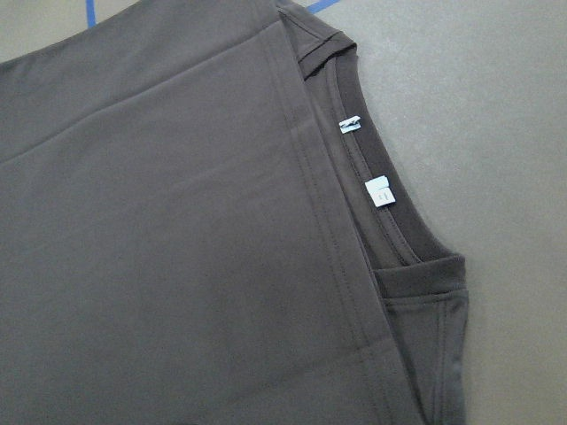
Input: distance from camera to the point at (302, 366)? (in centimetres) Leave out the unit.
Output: 23
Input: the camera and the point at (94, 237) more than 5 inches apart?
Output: yes
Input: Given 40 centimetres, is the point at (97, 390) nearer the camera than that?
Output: yes
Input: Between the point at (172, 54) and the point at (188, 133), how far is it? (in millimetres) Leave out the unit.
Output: 90
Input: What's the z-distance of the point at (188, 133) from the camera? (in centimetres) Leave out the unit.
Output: 33
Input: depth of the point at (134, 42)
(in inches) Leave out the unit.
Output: 15
